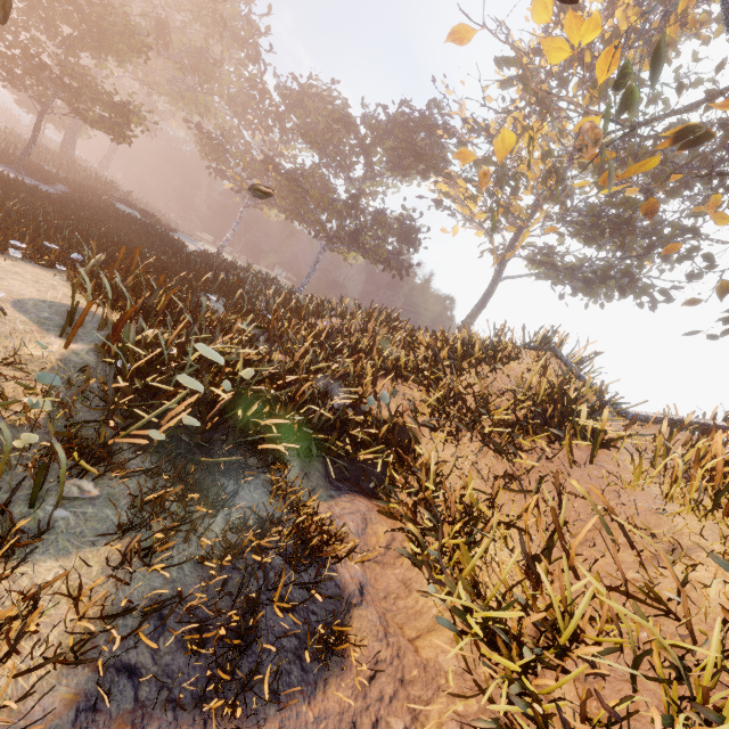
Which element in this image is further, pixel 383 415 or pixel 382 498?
pixel 383 415

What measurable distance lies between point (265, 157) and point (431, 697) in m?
37.3

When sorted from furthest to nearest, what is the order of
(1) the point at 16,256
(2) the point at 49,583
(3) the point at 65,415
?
1. (1) the point at 16,256
2. (3) the point at 65,415
3. (2) the point at 49,583

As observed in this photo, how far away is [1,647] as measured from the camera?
8.39 ft

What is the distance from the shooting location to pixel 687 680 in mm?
3574

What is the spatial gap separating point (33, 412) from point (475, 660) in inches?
247

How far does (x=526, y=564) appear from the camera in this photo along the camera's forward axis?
5195 millimetres

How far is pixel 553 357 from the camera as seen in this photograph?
36.7ft

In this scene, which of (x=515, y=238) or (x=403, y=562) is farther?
(x=515, y=238)

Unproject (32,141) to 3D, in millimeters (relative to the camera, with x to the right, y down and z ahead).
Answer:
(-15643, -10491, 17172)

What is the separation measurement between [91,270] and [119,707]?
25.9 feet

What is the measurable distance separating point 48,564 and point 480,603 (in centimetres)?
467

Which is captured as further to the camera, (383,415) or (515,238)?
(515,238)

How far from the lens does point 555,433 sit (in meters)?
7.40

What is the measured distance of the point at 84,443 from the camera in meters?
4.34

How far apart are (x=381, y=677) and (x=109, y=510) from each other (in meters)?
3.59

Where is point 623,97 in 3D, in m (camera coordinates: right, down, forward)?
(4.97, -5.13, 7.00)

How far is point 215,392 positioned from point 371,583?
4040 mm

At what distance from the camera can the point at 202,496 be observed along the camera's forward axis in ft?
15.5

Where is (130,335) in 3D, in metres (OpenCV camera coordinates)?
(-3.52, -0.44, 5.48)

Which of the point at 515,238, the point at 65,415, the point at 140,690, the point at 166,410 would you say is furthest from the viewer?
the point at 515,238

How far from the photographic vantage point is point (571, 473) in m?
6.84

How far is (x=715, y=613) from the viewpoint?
3.94 meters
